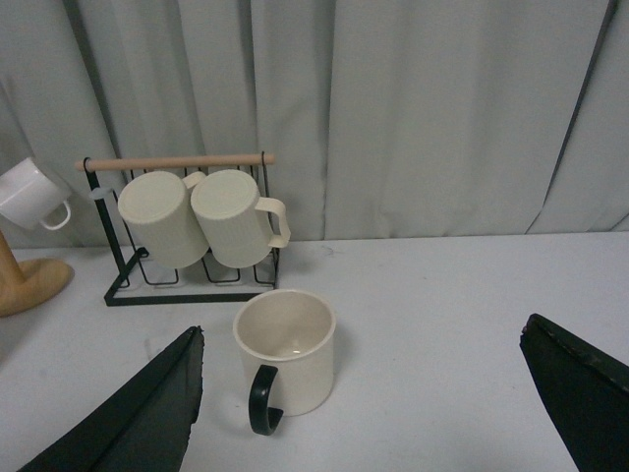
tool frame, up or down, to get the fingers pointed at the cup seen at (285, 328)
Down
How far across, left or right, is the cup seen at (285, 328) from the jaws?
Left: 0.041 meters
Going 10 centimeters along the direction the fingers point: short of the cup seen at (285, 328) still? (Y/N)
Y
